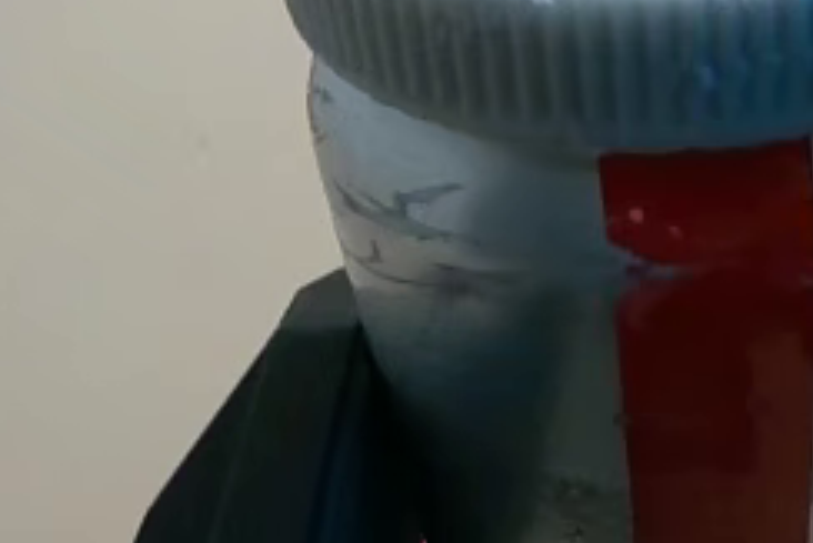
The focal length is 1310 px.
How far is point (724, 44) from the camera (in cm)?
6.9
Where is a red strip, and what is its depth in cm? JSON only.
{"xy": [714, 328], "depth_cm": 8.0}
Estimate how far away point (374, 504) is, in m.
0.094
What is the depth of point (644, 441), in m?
0.086
